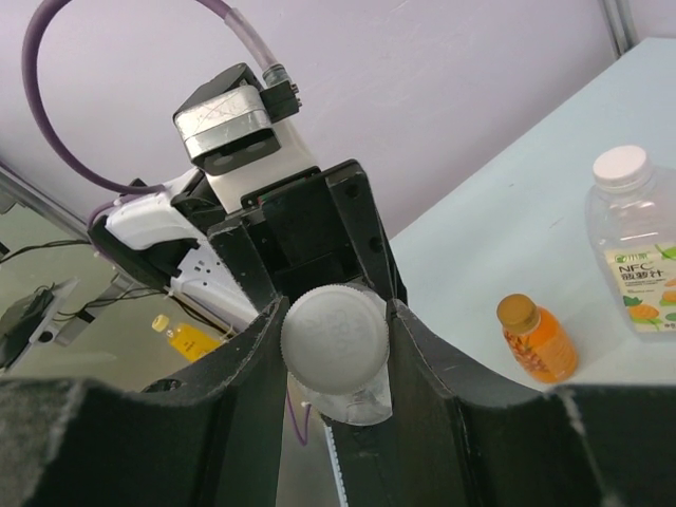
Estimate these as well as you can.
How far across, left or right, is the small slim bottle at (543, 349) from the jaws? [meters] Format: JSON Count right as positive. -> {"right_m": 0.216}
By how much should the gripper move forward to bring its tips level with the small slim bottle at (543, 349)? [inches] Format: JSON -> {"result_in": 4.7}
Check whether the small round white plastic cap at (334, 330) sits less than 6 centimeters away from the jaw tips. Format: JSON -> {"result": true}
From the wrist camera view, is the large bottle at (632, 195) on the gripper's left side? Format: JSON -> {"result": false}
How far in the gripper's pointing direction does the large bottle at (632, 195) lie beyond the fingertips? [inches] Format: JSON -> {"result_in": 6.6}
